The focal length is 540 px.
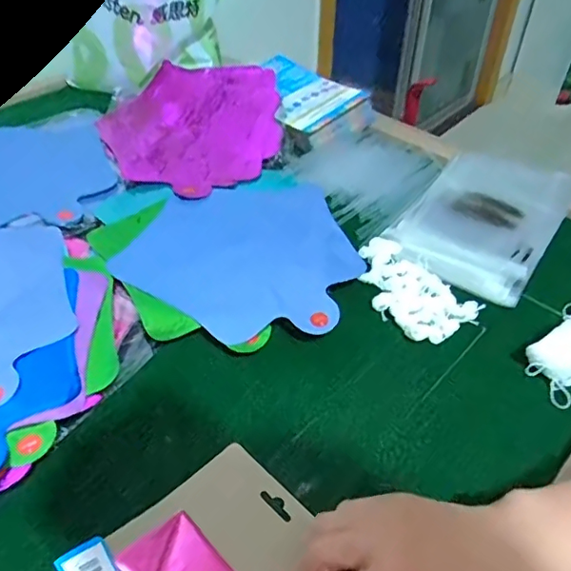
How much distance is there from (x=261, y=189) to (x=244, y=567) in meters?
0.409

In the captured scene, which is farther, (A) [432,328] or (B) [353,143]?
(B) [353,143]

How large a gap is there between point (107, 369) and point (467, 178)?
457 mm

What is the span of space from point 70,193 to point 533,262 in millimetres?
507

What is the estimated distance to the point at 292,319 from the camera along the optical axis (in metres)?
0.467

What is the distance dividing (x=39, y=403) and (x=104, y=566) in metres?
0.135

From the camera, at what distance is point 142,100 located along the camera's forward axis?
81.3cm

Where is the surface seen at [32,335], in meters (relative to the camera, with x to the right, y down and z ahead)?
(-0.209, 0.041, 0.445)

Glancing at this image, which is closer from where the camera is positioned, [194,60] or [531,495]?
[531,495]

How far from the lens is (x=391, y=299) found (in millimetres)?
500

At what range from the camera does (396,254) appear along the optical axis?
0.553 meters

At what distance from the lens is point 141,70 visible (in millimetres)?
807

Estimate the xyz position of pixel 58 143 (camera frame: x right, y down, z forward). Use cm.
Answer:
(-29.5, -18.5, 69.9)

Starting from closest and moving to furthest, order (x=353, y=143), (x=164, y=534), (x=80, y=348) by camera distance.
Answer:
(x=164, y=534) < (x=80, y=348) < (x=353, y=143)

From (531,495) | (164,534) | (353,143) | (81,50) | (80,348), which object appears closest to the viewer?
(531,495)

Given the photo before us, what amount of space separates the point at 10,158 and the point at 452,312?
21.74 inches

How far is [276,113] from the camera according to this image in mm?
736

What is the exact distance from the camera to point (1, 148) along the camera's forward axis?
2.240ft

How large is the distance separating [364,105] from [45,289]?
49.0 cm

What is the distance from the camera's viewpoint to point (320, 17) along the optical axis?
152.2 cm

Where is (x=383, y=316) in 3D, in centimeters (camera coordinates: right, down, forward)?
(9.1, 2.9, 50.1)

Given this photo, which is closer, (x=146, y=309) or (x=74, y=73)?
(x=146, y=309)

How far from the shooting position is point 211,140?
0.694 meters
